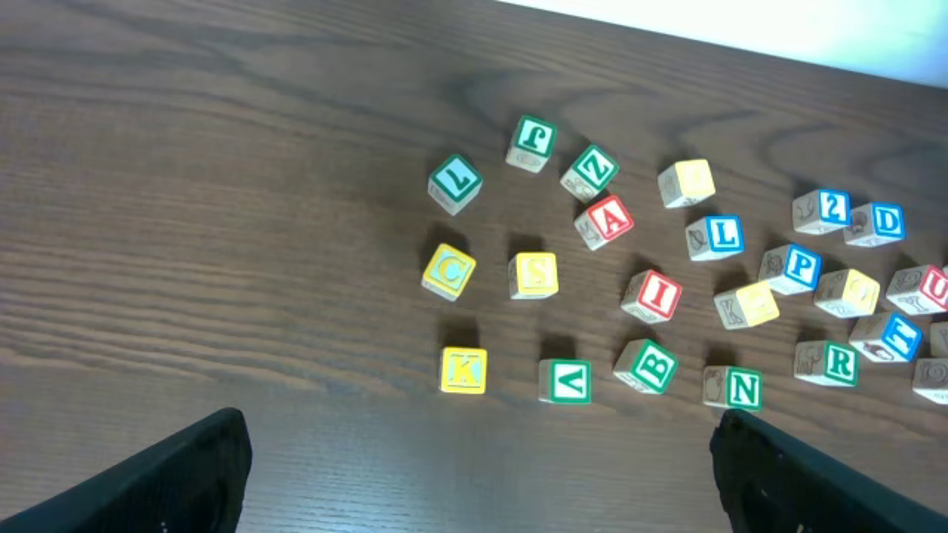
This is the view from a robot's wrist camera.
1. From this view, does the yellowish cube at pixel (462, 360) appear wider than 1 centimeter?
Yes.
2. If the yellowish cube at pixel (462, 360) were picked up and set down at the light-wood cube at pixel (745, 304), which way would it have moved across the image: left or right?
Right.
